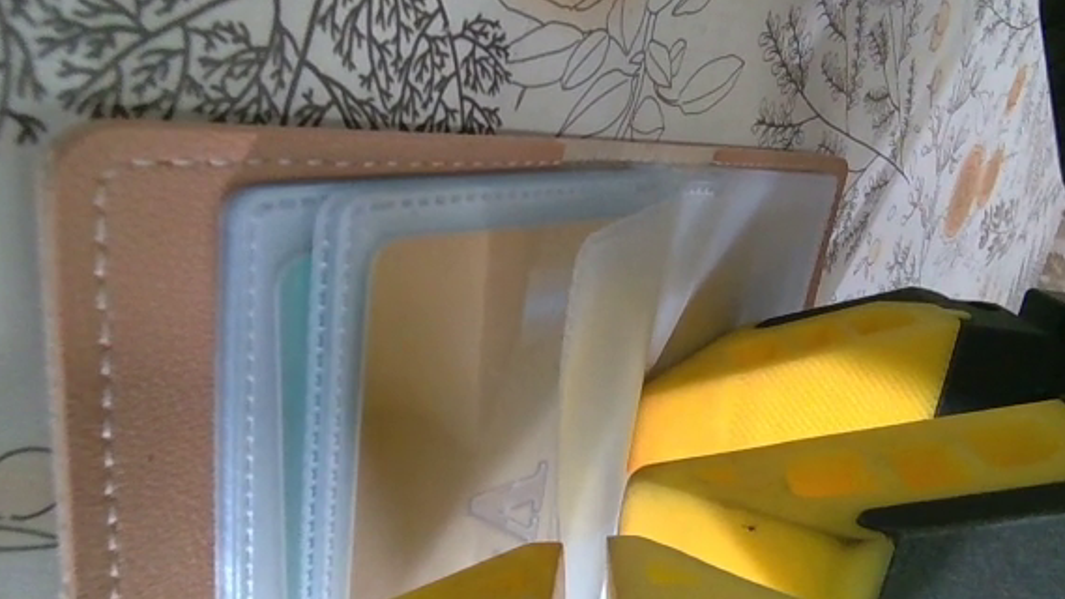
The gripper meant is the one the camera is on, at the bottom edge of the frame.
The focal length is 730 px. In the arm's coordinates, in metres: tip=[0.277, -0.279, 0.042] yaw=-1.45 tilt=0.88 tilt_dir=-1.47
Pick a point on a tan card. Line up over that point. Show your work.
Tan card: pixel (438, 401)
Going straight down, the gripper lands at: (454, 492)
Gap right in the image ≈ -0.002 m
Gap up in the image ≈ 0.017 m
Image right, in the arm's axes = (cos(yaw), sin(yaw)) = (cos(-1.45), sin(-1.45)) = (0.121, -0.993)
Image up, in the arm's axes = (-sin(yaw), cos(yaw)) = (0.993, 0.121)
Move = gap right × image right + gap up × image up = -0.002 × (0.121, -0.993) + 0.017 × (0.993, 0.121) = (0.017, 0.004) m
Goal = tip + move = (0.277, -0.279) + (0.017, 0.004) = (0.294, -0.275) m
Length of the move = √(0.017² + 0.004²) = 0.017 m
Already lined up (within 0.02 m)? 0.017 < 0.02, so yes
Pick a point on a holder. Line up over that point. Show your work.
Holder: pixel (146, 422)
Going straight down, the gripper lands at: (454, 492)
Gap right in the image ≈ -0.036 m
Gap up in the image ≈ 0.033 m
Image right, in the arm's axes = (cos(yaw), sin(yaw)) = (cos(-1.45), sin(-1.45)) = (0.121, -0.993)
Image up, in the arm's axes = (-sin(yaw), cos(yaw)) = (0.993, 0.121)
Move = gap right × image right + gap up × image up = -0.036 × (0.121, -0.993) + 0.033 × (0.993, 0.121) = (0.028, 0.040) m
Goal = tip + move = (0.277, -0.279) + (0.028, 0.040) = (0.305, -0.239) m
Length of the move = √(0.028² + 0.040²) = 0.049 m
Already lined up (within 0.02 m)? 0.049 ≥ 0.02, so no
